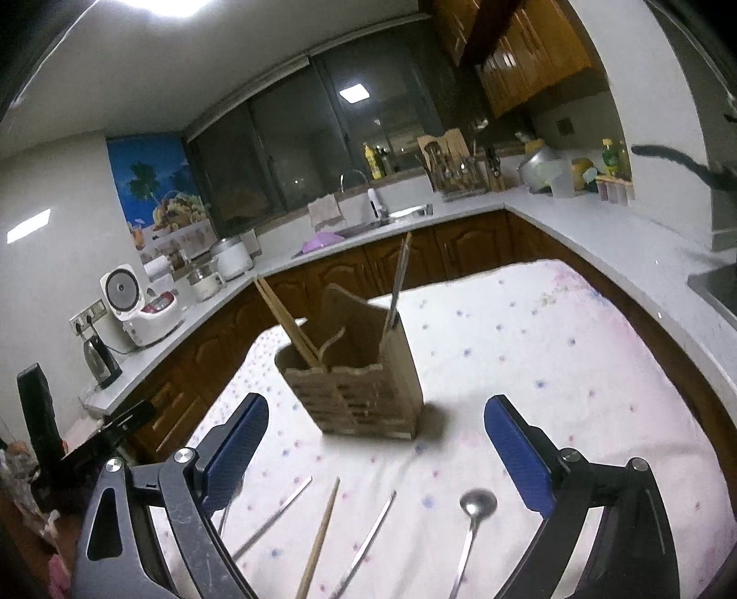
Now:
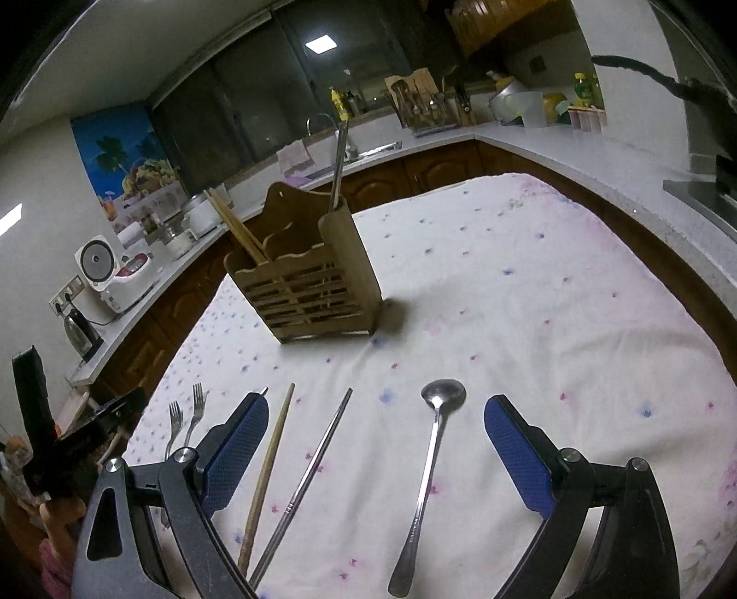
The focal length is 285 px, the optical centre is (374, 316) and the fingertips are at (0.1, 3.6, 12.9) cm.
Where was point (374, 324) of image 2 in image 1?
[416, 429]
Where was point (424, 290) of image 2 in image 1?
[462, 398]
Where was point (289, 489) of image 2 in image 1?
[338, 573]
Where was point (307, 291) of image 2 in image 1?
[357, 399]
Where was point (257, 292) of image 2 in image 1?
[307, 391]
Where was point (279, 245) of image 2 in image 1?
[332, 352]
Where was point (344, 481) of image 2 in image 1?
[388, 571]
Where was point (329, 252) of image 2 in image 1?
[385, 373]
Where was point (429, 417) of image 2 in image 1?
[464, 522]
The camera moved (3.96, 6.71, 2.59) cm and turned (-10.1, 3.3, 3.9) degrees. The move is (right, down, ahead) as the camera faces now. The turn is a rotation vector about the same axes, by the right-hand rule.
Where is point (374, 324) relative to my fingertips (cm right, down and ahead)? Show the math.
Same point in image 1: (416, 429)
Lens distortion: too large to triangulate
Depth: about 32.5 cm
Right of the camera = (x - centre x) * depth / focal length = (374 - 374) * 32.5 / 285 = 0.0 cm
Down from the camera = (y - centre y) * depth / focal length = (324 - 316) * 32.5 / 285 = 0.9 cm
Offset = (right, down, depth) - fingertips = (0.0, 0.9, 32.5) - (0.1, 3.6, 12.9) = (-0.1, -2.7, 19.6) cm
If I closed now, would that point be between the fingertips? no
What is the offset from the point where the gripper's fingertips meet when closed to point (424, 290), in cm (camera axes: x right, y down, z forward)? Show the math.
Same point in image 1: (462, 398)
Lens distortion: too large to triangulate
Depth: about 34.0 cm
Right of the camera = (x - centre x) * depth / focal length = (424 - 374) * 34.0 / 285 = 6.0 cm
Down from the camera = (y - centre y) * depth / focal length = (290 - 316) * 34.0 / 285 = -3.1 cm
Offset = (right, down, depth) - fingertips = (6.0, -3.1, 34.0) - (0.1, 3.6, 12.9) = (5.9, -6.7, 21.1) cm
If I closed now, would that point be between the fingertips? no
